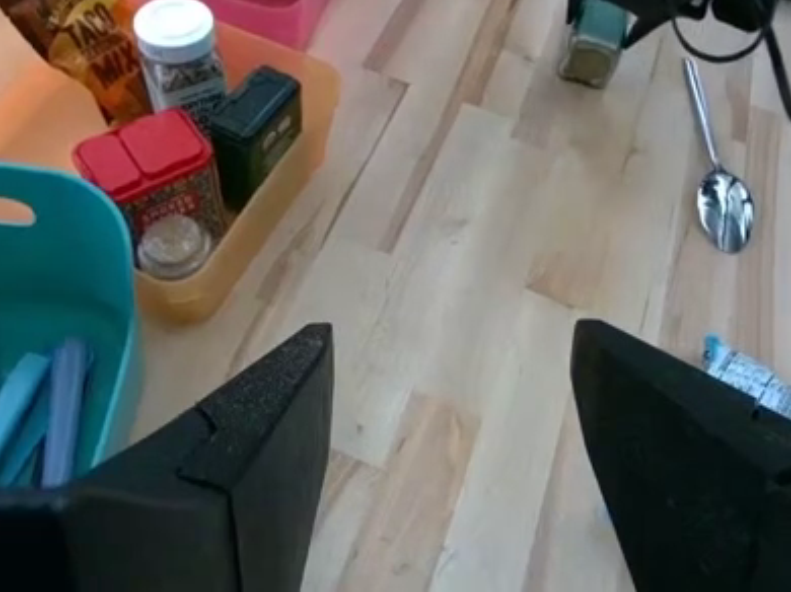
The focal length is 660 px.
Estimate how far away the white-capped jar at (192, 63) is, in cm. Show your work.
Real size ≈ 4.4 cm
Edge pixels: (144, 73), (220, 59)
Size in pixels = √((220 - 144)² + (73 - 59)²) = 77 px
Depth = focal length · real size / size in pixels = 660 · 4.4 / 77 = 37.7 cm
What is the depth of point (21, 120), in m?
0.46
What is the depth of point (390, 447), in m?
0.36
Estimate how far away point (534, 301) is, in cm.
42.4
